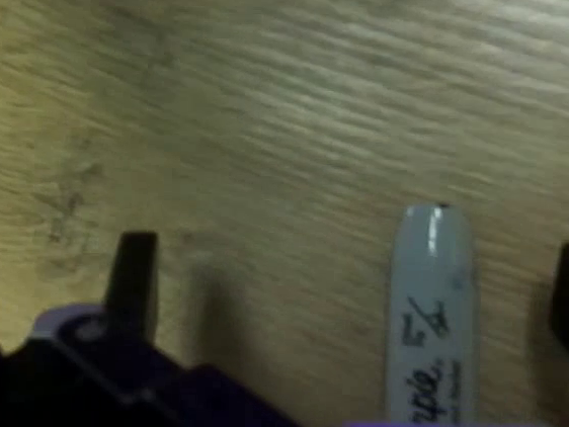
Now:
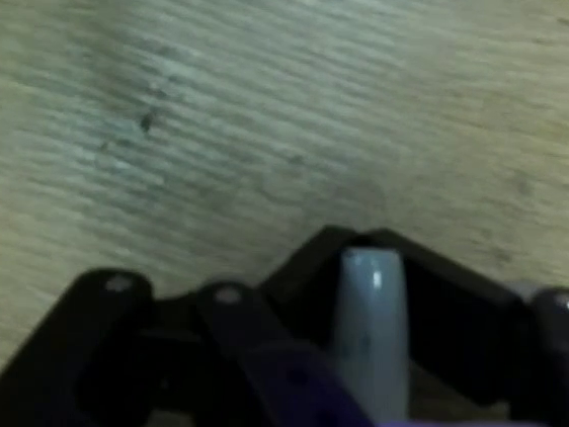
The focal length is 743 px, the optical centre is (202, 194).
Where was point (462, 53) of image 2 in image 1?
[336, 142]
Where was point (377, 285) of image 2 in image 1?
moved
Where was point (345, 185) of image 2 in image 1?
[226, 261]
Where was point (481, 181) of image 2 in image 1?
[345, 262]
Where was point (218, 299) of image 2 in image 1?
on the gripper
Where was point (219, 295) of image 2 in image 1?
on the gripper
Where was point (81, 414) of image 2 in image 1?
on the gripper
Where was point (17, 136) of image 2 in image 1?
out of view
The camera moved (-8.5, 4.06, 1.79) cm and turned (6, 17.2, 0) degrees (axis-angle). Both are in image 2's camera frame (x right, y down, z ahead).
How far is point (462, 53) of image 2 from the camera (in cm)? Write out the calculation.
In image 1: (336, 142)
Lens distortion: small
Corrected for the turn = (336, 142) rotated by (-6, -17.2, 0) degrees = (111, 221)
Shift in x = 111 - 462 = -351 px
Pixels from centre = 111 - 202 = -91 px
Depth = (focal length · move right - pixels from centre · move ahead) / shift = (743 · (-8.5) - (-91) · 1.79) / (-351) = (-6315.5 - (-162.89)) / (-351) = -6152.61 / (-351) = 17.5 cm
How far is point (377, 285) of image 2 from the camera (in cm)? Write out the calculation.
In image 1: it moved, so can't triangulate
Depth by eye ≈ 13.9 cm
